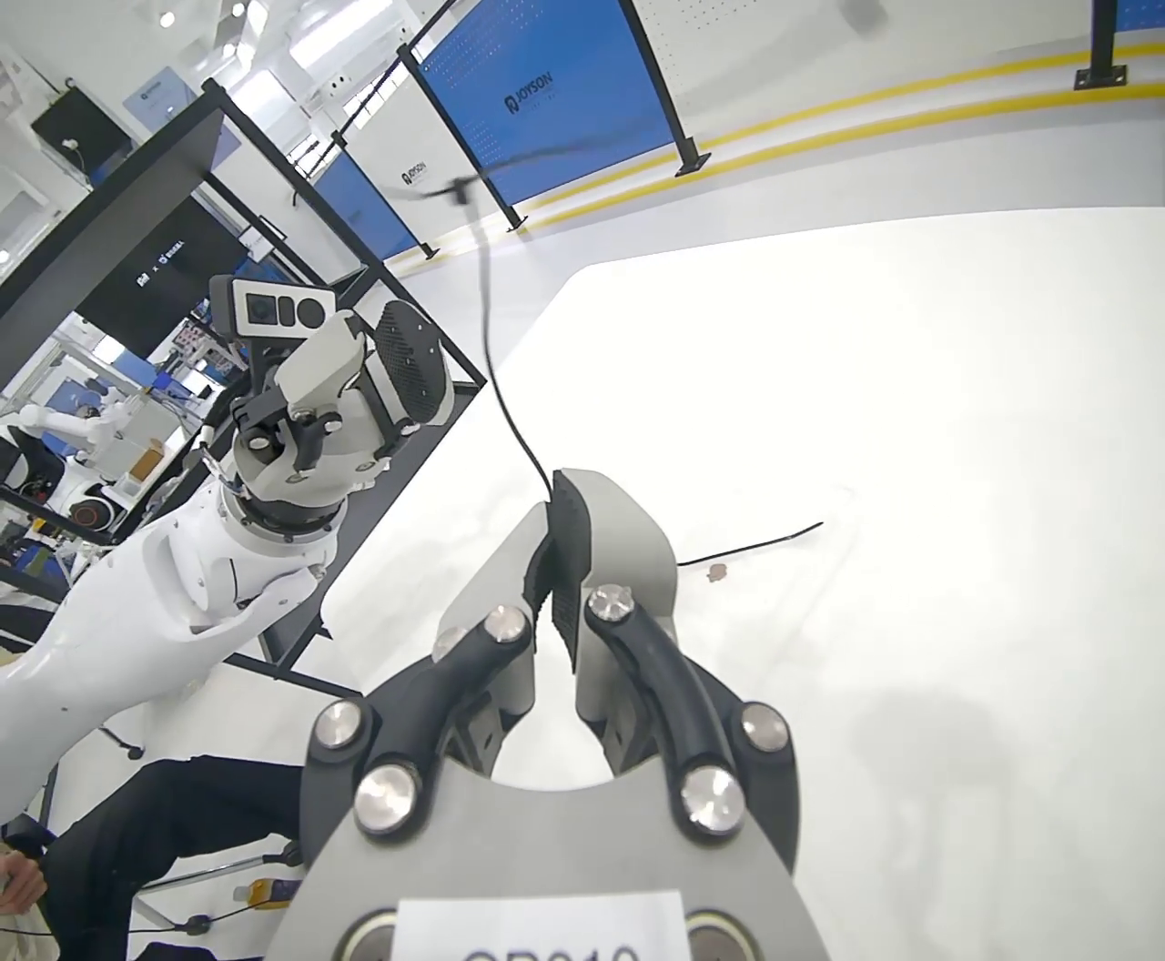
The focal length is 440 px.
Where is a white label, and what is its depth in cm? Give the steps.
Pixel: (604, 925)
Edges: (397, 925), (685, 925)
Span in the image = 685 - 397 = 288 px
Actual span ~ 3.3 cm
Depth = focal length * actual span / span in the image = 440 * 3.3 / 288 = 5.0 cm
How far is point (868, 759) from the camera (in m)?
0.195
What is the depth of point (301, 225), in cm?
358.1
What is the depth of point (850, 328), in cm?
32.5
